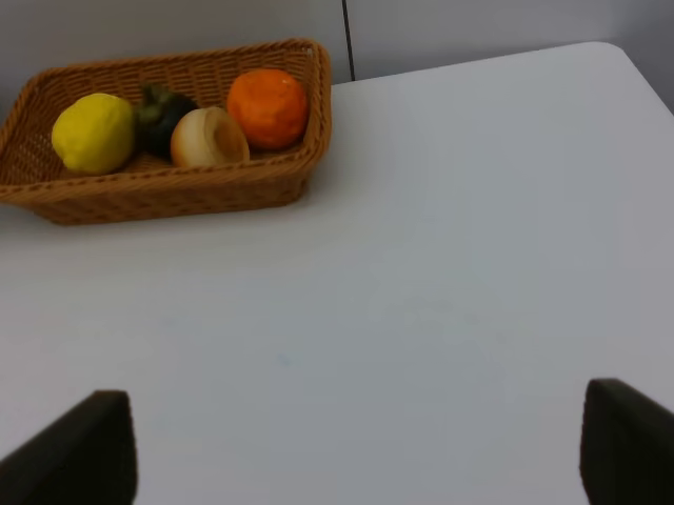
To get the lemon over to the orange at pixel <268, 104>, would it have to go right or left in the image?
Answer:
right
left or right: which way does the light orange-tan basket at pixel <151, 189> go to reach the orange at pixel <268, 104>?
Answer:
right
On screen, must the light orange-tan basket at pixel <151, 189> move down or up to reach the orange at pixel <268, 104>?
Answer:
up
